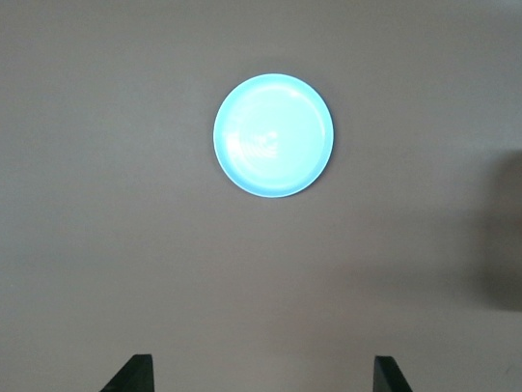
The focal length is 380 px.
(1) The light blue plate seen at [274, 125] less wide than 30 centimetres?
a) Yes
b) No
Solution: a) Yes
